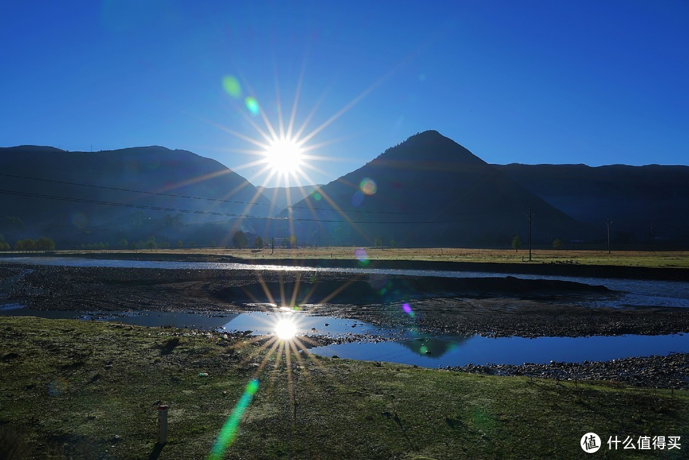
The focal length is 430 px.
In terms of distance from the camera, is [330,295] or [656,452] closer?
[656,452]

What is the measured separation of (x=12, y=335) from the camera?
16750mm

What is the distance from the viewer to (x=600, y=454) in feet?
26.0

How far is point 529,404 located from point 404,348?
10.5m

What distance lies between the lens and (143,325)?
84.4ft

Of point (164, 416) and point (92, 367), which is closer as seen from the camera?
point (164, 416)

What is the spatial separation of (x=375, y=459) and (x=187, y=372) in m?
7.28

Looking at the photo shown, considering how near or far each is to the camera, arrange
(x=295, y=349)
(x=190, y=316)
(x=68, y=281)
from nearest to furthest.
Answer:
(x=295, y=349)
(x=190, y=316)
(x=68, y=281)

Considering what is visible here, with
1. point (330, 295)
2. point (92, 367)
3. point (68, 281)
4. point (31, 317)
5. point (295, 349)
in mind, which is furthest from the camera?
point (68, 281)

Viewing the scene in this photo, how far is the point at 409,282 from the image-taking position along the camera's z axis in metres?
45.6

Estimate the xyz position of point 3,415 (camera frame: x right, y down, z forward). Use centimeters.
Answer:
(-716, 389, 909)

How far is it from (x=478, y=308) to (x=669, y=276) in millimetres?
36576

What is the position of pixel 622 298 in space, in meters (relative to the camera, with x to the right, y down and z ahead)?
(24.58, 6.03, 38.22)

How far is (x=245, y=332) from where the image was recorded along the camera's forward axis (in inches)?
886

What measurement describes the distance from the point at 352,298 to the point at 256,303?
27.4 feet

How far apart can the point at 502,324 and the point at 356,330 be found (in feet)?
30.1

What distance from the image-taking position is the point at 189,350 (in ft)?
50.9

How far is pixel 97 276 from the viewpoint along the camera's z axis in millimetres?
55156

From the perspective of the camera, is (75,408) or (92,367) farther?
(92,367)

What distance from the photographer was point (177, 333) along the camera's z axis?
1916 centimetres

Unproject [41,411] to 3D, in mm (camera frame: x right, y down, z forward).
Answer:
(-6569, 3937, 9375)

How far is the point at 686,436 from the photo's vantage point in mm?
8438

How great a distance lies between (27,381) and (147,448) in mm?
5784
